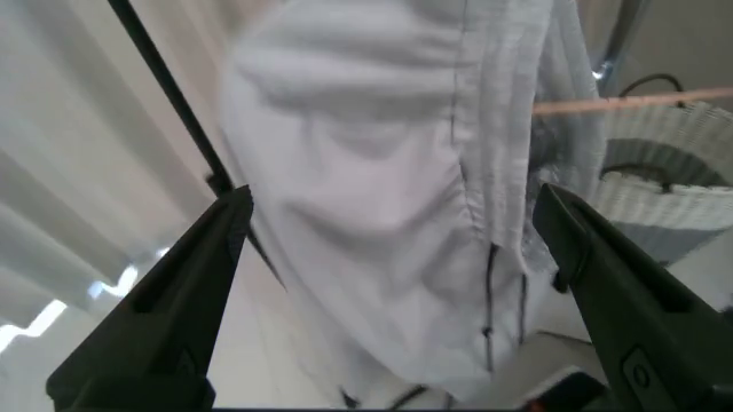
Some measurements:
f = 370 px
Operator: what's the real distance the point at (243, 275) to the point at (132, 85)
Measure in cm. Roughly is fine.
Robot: 74
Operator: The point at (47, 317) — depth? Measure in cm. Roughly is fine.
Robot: 142
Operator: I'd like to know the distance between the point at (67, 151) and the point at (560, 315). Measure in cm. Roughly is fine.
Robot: 159
